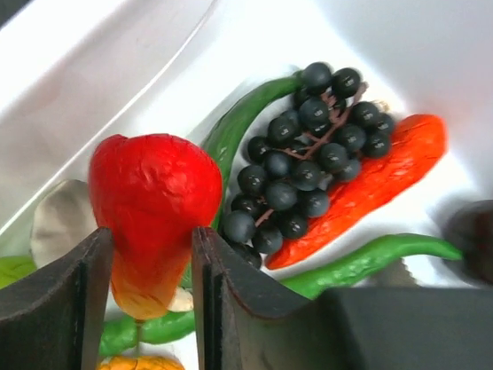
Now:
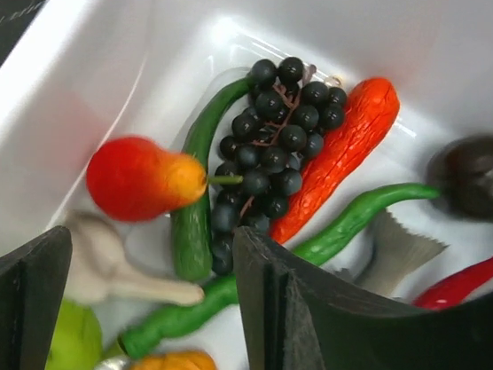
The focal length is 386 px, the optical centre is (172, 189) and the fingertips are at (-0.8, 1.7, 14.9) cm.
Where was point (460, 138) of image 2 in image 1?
out of view
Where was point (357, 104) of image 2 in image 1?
[406, 138]
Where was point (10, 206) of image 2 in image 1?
[9, 165]
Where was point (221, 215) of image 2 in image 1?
[238, 223]
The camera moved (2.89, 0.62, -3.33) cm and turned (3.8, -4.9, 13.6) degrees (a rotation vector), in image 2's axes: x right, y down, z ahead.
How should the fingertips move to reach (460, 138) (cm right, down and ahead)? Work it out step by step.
Same point in image 1: out of view, so can't triangulate
Estimated depth ~ 26.4 cm
Right of the camera ~ 20.0 cm
Down from the camera ~ -3.5 cm
From the fingertips = (right, down, depth) - fingertips = (20.0, -3.5, 26.4) - (-0.8, 1.7, 14.9) = (20.8, -5.2, 11.5) cm
Between the fingers? no
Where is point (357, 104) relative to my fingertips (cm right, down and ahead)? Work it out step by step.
Same point in image 1: (406, 138)
Lens distortion: small
Corrected for the turn = (406, 138) rotated by (-3.8, 4.9, -13.6) degrees = (434, 102)
Parallax in x = 434 - 357 = 77 px
Pixels from centre = 434 - 172 = 262 px
Depth = (focal length * move right - pixels from centre * move ahead) / parallax = (386 * 2.89 - 262 * (-3.33)) / 77 = (1115.54 - (-872.46)) / 77 = 1988 / 77 = 25.8 cm
Right of the camera = (x - centre x) * depth / focal length = (357 - 172) * 25.8 / 386 = 12.4 cm
Down from the camera = (y - centre y) * depth / focal length = (104 - 189) * 25.8 / 386 = -5.7 cm
From the fingertips = (right, down, depth) - fingertips = (12.4, -5.7, 25.8) - (-0.8, 1.7, 14.9) = (13.2, -7.4, 10.9) cm
Between the fingers? no
